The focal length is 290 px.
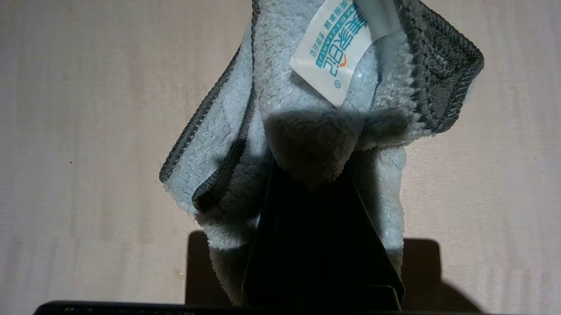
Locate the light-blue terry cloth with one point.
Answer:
(303, 82)

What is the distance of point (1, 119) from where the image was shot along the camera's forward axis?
7.41 inches

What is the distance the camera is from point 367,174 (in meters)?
0.13

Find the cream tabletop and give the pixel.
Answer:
(87, 131)

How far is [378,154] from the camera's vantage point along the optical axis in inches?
5.04
